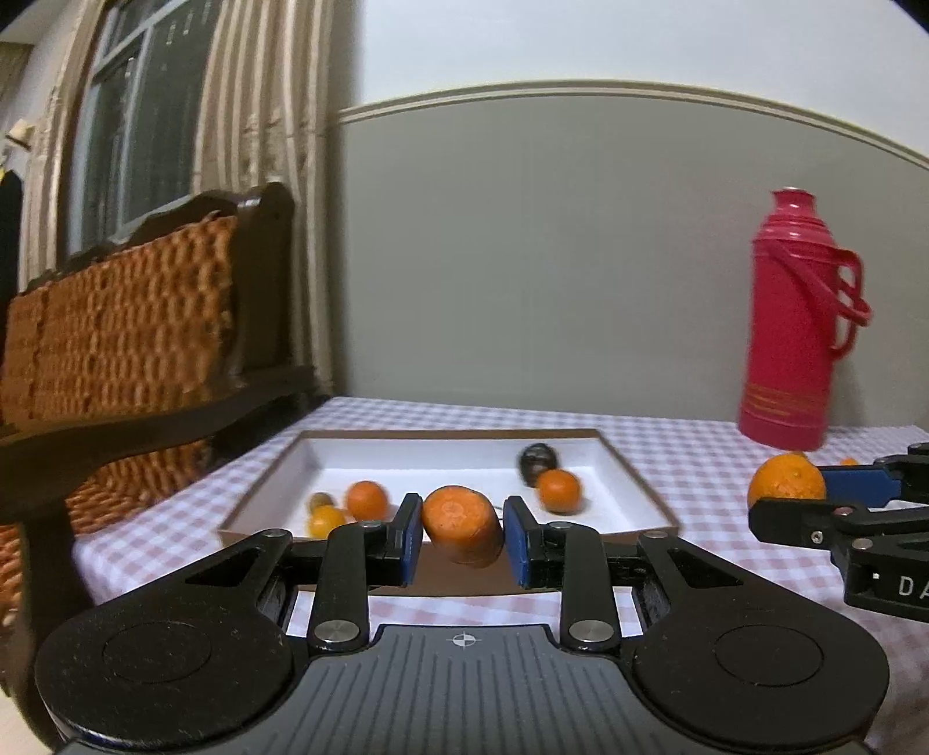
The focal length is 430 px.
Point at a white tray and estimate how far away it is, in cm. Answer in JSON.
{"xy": [629, 494], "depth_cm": 36.2}
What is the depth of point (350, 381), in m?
0.825
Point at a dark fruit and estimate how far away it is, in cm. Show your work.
Position in the image: (536, 461)
Edges: (520, 475), (553, 447)
Size in the image = √((553 − 520)² + (475 − 447)²) = 43 px
Real size ≈ 4.3 cm
Distance from the camera = focal length × real size ÷ size in the image = 430 × 4.3 ÷ 43 = 43.0 cm
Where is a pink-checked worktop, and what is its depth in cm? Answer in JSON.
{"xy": [697, 458], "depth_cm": 48.5}
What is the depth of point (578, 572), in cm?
8.0
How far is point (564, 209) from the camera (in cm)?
64.3
